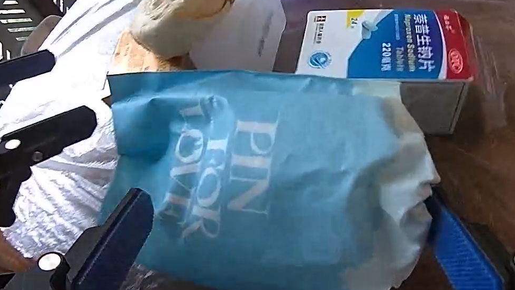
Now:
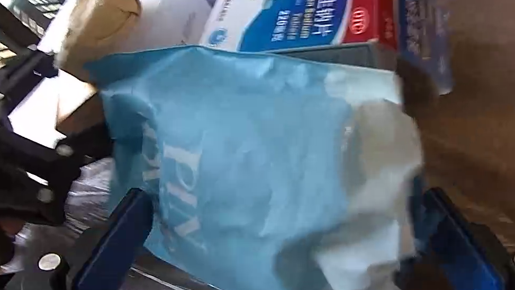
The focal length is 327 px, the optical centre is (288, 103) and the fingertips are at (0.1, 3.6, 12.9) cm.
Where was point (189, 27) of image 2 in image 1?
[268, 25]
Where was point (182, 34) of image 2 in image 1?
[262, 32]
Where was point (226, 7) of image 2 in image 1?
[321, 30]
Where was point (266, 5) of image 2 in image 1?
[365, 35]
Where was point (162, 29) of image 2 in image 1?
[247, 22]
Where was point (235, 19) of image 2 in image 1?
[335, 45]
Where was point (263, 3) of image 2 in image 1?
[362, 33]
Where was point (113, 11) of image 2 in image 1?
out of view
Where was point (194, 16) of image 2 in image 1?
[272, 15]
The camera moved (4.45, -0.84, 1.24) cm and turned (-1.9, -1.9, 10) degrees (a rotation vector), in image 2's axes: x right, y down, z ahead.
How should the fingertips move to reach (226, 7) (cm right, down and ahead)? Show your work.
Match in image 1: (321, 30)
Lens distortion: small
Without the rotation = (321, 30) rotated by (1.9, 1.9, -10) degrees = (318, 13)
Shift in x = 318 - 226 = 92 px
Pixels from centre = 318 - 288 = 30 px
Depth = (focal length * move right - pixels from centre * move ahead) / shift = (327 * 4.45 - 30 * 1.24) / 92 = (1455.15 - 37.2) / 92 = 1417.95 / 92 = 15.4 cm
Right of the camera: about -3.0 cm
Down from the camera: about -4.7 cm
From the fingertips = (right, down, depth) - fingertips = (-3.0, -4.7, 15.4) - (0.1, 3.6, 12.9) = (-3.1, -8.3, 2.5) cm
Between the fingers? no
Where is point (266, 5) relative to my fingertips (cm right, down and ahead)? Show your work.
Match in image 1: (365, 35)
Lens distortion: small
Without the rotation = (365, 35) rotated by (1.9, 1.9, -10) degrees = (363, 10)
Shift in x = 363 - 266 = 97 px
Pixels from centre = 363 - 288 = 75 px
Depth = (focal length * move right - pixels from centre * move ahead) / shift = (327 * 4.45 - 75 * 1.24) / 97 = (1455.15 - 93) / 97 = 1362.15 / 97 = 14.0 cm
Right of the camera: about -1.0 cm
Down from the camera: about -4.4 cm
From the fingertips = (right, down, depth) - fingertips = (-1.0, -4.4, 14.0) - (0.1, 3.6, 12.9) = (-1.1, -8.0, 1.1) cm
Between the fingers? no
